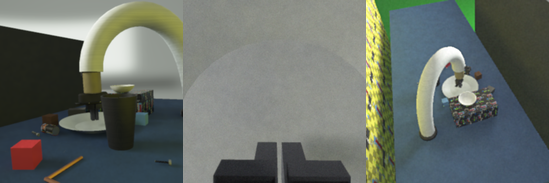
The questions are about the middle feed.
Q1. How far back from the lens is the plate at (276, 77)?
A1. 144 millimetres.

Q2. Please report the distance between the lens and the surface at (267, 4).
A2. 132 millimetres.

Q3. From the camera, how far is the surface at (189, 50)?
A3. 137 millimetres.

Q4. how far away is the surface at (344, 146) from the camera in this shot
A4. 150 millimetres.

Q5. depth of the surface at (243, 26)
A5. 137 millimetres.

